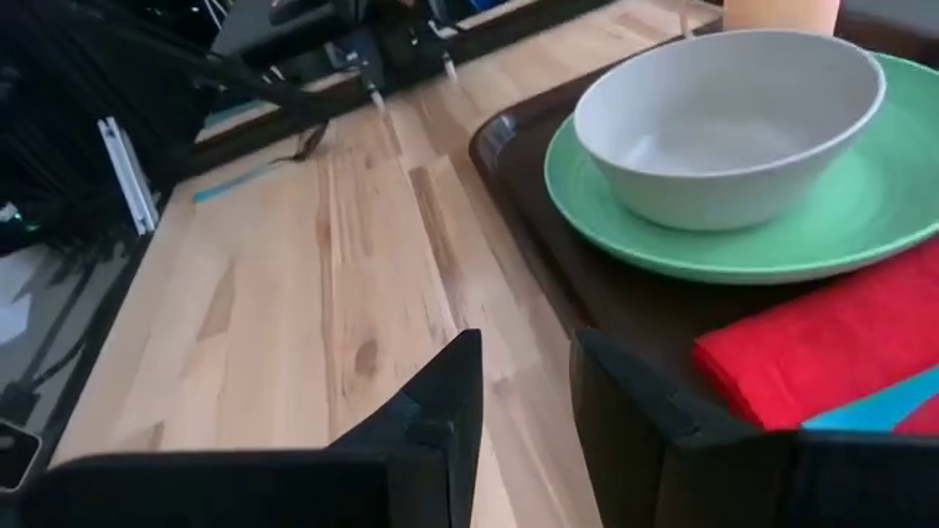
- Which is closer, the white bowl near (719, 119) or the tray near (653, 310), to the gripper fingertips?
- I'd say the tray.
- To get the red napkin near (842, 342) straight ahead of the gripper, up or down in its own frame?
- The gripper should go down.
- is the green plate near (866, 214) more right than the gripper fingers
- yes
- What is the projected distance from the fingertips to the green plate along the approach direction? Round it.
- Around 17 centimeters forward.
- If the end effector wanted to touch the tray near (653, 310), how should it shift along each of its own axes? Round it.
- It's 10 centimeters right, 7 centimeters down and 16 centimeters forward in the gripper's frame.
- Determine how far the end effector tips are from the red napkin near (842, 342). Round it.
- Around 21 centimeters to the red napkin near (842, 342).
